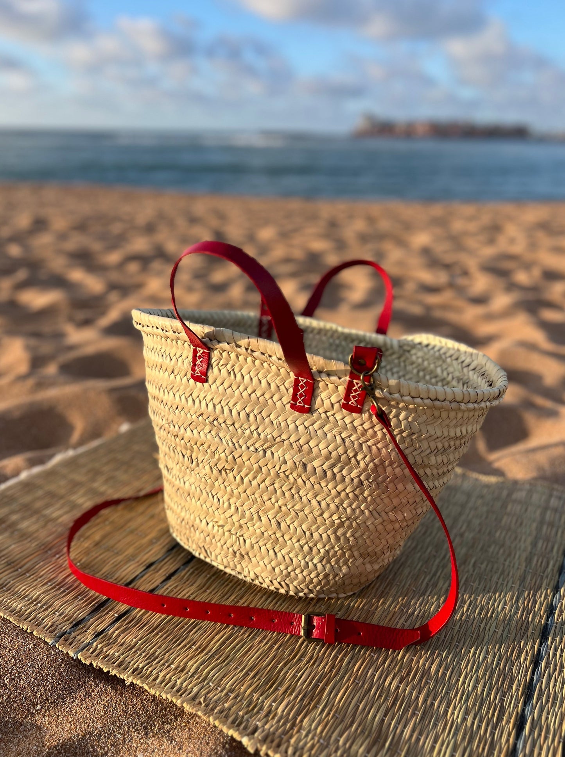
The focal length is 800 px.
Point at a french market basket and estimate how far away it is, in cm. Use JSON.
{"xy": [302, 433], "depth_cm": 83.2}
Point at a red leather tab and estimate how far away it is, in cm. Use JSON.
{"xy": [355, 380], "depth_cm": 79.2}
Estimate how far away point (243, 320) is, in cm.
113.3
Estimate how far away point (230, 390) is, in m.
0.85
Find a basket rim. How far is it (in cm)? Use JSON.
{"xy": [340, 368], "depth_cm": 79.8}
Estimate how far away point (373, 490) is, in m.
0.85
